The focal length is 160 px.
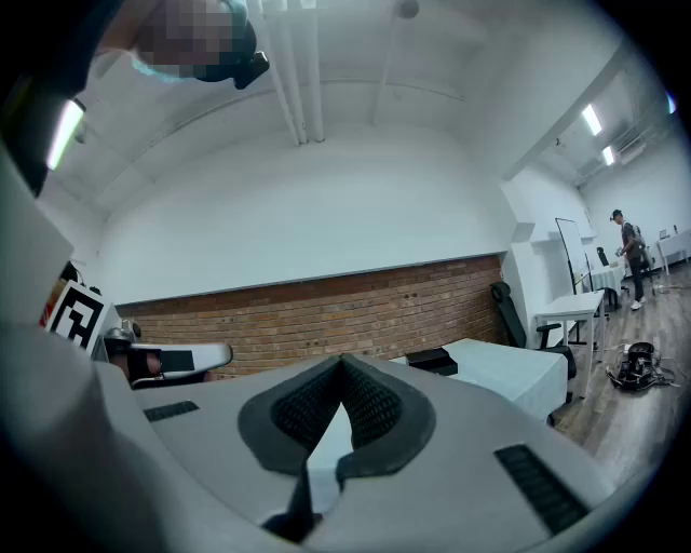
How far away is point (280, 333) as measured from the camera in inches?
43.76

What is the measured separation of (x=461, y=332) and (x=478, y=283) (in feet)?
1.56

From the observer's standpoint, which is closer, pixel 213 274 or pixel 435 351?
pixel 435 351

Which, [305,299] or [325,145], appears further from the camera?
[325,145]

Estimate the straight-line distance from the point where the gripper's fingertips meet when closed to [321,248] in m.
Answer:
1.04

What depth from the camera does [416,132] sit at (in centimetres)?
142.9

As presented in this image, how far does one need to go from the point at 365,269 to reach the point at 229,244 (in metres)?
1.04

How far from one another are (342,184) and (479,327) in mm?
1695

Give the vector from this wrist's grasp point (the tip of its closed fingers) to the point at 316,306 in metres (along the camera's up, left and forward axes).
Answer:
(-0.177, 0.188, 1.054)

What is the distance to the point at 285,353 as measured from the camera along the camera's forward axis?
42.53 inches

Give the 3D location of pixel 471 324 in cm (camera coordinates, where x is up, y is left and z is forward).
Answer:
(-42.7, -108.5, 115.1)

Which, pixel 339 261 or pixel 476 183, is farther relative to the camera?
pixel 476 183

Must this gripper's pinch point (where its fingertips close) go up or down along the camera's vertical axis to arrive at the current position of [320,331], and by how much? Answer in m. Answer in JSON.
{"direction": "down", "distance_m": 0.352}

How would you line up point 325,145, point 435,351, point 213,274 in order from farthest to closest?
1. point 325,145
2. point 213,274
3. point 435,351

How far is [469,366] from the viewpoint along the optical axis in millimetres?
678

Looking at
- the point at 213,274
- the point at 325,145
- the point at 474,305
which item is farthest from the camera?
the point at 325,145

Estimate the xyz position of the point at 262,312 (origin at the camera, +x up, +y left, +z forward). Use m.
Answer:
(-0.288, 0.607, 1.138)

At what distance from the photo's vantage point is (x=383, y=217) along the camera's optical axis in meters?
1.17

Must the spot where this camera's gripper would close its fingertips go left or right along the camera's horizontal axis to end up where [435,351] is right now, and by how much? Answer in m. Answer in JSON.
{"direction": "right", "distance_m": 0.575}

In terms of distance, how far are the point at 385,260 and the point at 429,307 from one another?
51.9cm

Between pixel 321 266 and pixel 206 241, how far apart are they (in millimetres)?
997

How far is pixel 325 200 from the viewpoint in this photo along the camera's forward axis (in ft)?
3.89

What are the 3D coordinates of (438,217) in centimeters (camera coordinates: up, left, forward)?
(46.8, -78.2, 119.2)

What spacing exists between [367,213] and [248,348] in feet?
4.47

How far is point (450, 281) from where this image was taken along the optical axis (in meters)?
1.22

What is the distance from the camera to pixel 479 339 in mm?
1123

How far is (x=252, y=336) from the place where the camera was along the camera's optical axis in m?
1.10
